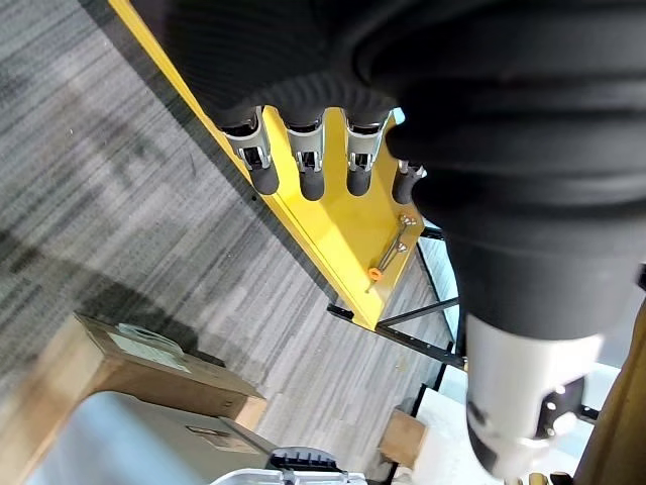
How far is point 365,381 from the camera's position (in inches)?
50.01

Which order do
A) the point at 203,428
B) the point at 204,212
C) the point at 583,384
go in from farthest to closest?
1. the point at 204,212
2. the point at 203,428
3. the point at 583,384

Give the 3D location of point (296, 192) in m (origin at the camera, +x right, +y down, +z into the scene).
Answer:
(-0.063, -0.127, 0.585)

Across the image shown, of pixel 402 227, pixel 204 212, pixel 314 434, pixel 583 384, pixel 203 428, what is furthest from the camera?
pixel 314 434

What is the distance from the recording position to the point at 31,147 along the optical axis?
443 mm

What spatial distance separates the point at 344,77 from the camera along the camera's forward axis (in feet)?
0.22

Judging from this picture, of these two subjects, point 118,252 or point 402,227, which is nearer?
point 118,252

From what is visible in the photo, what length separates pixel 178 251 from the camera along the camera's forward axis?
62.3 cm

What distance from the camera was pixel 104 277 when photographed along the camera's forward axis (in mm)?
537

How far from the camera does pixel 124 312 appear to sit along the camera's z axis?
0.57 m

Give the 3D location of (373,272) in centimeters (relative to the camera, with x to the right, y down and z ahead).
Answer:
(11.9, 3.1, 84.6)

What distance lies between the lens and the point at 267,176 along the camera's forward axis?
166mm

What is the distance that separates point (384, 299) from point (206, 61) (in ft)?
2.90

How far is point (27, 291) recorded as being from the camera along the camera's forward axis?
464 mm

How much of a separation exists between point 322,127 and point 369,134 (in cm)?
2.2

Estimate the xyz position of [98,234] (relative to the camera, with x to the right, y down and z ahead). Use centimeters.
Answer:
(-38.1, -4.2, 52.0)

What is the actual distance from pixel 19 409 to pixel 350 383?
3.100 ft

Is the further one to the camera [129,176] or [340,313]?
[340,313]

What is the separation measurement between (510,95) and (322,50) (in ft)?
0.12

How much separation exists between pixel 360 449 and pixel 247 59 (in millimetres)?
1541

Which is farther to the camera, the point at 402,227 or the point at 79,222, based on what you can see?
the point at 402,227

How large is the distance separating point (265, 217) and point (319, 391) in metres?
0.63

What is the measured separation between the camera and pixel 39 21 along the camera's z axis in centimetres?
42.5
